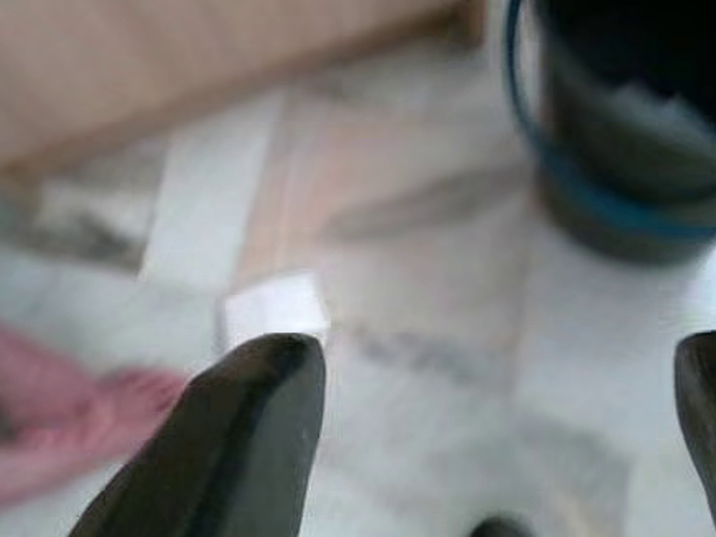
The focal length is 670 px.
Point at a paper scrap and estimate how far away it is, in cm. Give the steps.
Position in the image: (275, 310)
Endpoints: (221, 313), (326, 308)
Size in the image = √((326 - 221)² + (313 - 308)²) = 105 px
Real size ≈ 11.2 cm
Depth = focal length × real size / size in the image = 670 × 11.2 / 105 = 71.5 cm
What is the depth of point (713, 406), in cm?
8.7
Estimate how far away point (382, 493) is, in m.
0.640
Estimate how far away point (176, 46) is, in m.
0.640
